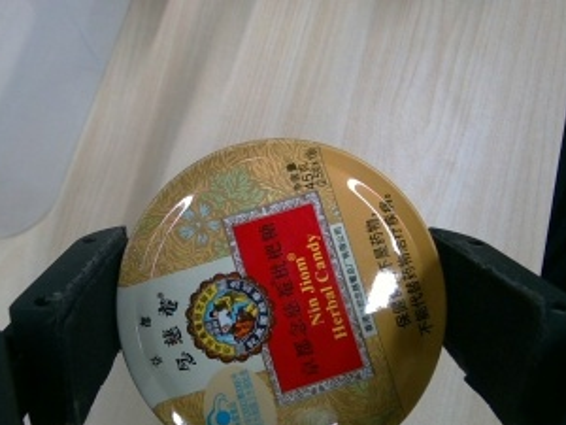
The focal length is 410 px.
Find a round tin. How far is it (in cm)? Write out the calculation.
Location: (282, 289)
Opposite edges: (117, 295), (444, 295)
Span in the image = 444 - 117 = 327 px
Actual span ~ 6.5 cm
Distance = focal length * actual span / span in the image = 410 * 6.5 / 327 = 8.1 cm
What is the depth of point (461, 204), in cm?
19.6
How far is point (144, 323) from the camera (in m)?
0.080
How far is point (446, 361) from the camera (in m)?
0.185
